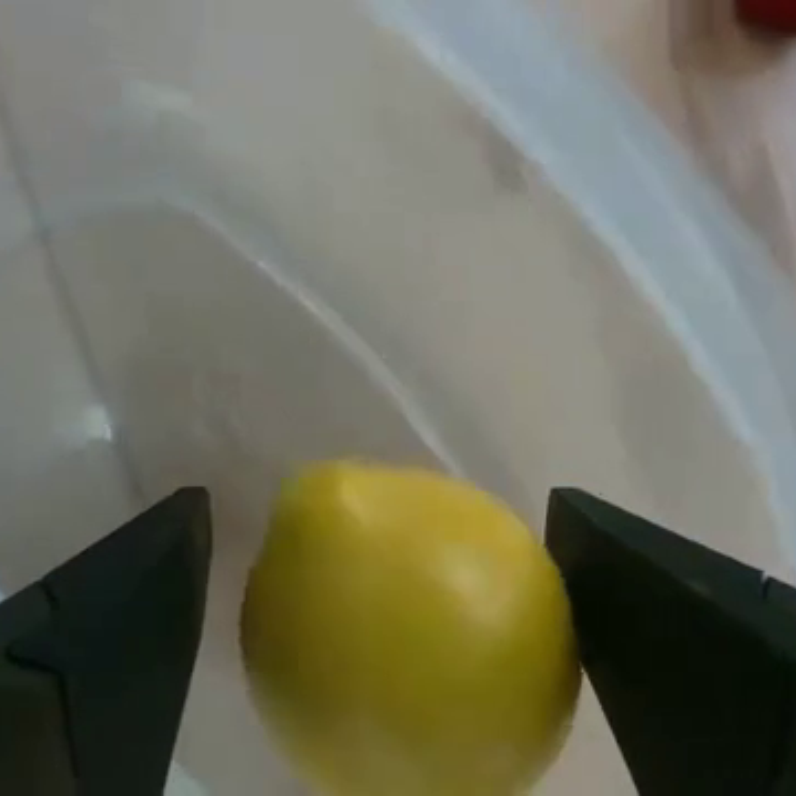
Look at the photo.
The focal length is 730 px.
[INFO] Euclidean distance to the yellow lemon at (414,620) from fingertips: 2.7 centimeters.
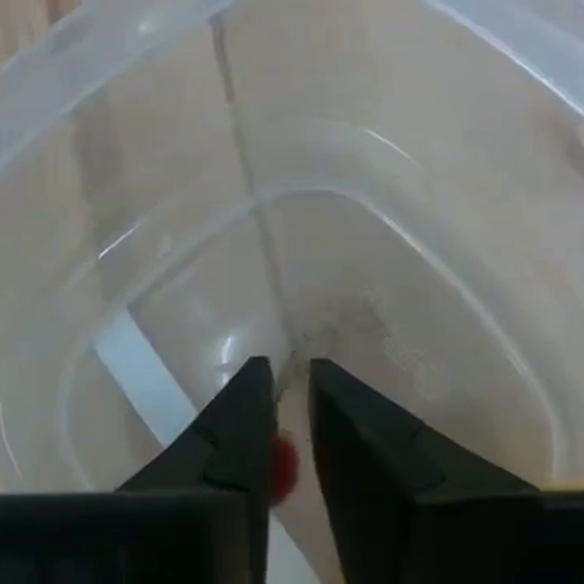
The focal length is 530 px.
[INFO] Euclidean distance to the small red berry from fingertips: 3.2 centimeters.
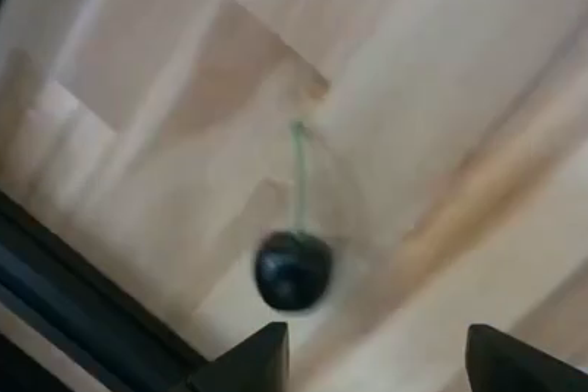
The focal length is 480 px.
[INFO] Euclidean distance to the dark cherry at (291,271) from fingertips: 4.4 centimeters.
